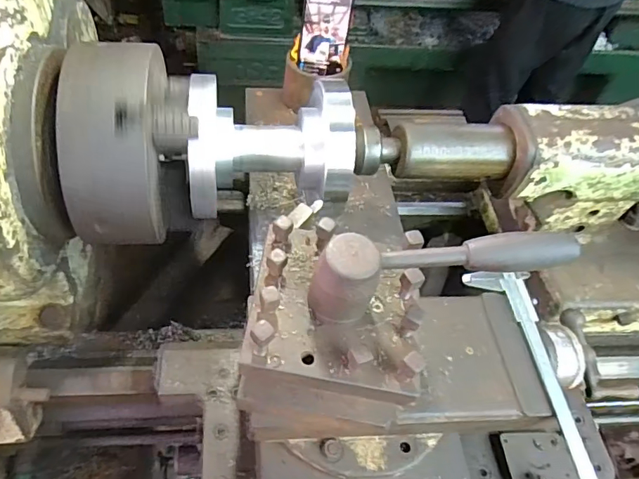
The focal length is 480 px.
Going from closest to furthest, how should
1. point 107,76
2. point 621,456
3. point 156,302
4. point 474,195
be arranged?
1. point 107,76
2. point 156,302
3. point 474,195
4. point 621,456

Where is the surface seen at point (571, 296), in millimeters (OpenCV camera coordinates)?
(341, 78, 704)

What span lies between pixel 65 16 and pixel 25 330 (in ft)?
1.322

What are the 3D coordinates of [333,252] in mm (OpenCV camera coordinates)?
(9, 9, 357)

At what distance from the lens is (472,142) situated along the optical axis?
0.600m

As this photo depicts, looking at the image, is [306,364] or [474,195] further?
[474,195]

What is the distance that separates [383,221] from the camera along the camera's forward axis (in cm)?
72.3

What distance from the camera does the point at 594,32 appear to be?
1.789 metres

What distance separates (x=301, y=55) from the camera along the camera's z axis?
0.815 meters

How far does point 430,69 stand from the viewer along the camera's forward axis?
206.9 cm

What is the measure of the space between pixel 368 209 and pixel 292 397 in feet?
1.180

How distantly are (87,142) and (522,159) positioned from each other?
1.606 ft

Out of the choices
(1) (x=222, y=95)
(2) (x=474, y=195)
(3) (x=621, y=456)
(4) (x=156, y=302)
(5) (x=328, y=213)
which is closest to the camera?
(5) (x=328, y=213)

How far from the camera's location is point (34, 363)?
2.004 feet

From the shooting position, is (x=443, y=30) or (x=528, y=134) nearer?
(x=528, y=134)

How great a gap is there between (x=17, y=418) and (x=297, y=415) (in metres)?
0.372

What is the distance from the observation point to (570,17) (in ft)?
5.491

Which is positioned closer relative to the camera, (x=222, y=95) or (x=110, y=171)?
(x=110, y=171)

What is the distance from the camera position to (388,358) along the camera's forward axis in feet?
1.276

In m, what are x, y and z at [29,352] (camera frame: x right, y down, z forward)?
(-0.380, 0.148, 0.598)

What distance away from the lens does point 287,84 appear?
829mm

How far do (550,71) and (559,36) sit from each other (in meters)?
0.174

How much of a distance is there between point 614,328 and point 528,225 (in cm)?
19.7
